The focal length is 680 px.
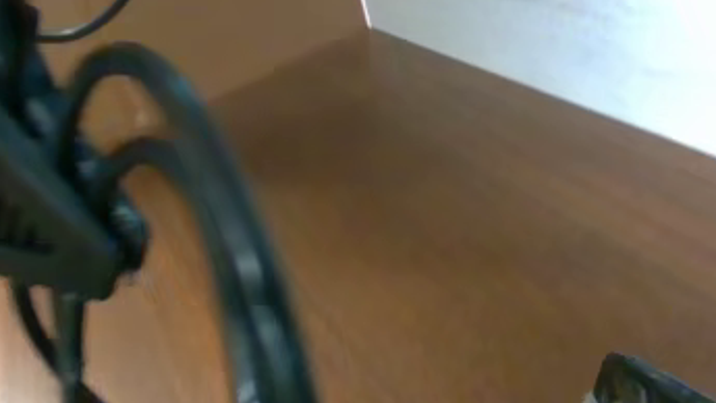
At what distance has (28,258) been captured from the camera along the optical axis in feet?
0.465

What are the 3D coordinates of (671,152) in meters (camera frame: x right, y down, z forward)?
(0.298, -0.049, 0.690)

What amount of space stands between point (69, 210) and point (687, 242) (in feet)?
1.841

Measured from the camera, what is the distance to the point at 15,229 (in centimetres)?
14.2

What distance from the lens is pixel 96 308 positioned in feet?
2.228

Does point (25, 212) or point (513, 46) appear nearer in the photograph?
point (25, 212)

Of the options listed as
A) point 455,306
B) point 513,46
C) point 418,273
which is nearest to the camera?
point 455,306

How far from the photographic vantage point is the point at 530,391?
504mm

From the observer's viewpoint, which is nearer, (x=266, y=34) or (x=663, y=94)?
(x=663, y=94)

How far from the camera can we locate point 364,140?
839 millimetres

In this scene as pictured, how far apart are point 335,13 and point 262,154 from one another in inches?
14.03

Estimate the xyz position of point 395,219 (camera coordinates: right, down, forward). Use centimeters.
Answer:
(3.5, 1.7, 69.9)

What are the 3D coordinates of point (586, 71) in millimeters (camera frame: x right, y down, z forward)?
(245, -143, 761)

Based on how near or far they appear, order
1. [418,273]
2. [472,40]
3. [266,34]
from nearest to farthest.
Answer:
[418,273], [472,40], [266,34]

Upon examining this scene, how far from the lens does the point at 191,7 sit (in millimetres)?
968

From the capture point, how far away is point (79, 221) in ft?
0.444

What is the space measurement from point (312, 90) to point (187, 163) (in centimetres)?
91.7

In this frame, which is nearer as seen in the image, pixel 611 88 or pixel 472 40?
pixel 611 88

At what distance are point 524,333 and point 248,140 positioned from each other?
48.9 centimetres

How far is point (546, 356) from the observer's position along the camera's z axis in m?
0.525

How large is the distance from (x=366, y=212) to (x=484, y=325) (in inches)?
7.84

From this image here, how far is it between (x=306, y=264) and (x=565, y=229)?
0.240m

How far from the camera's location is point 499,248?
0.630m
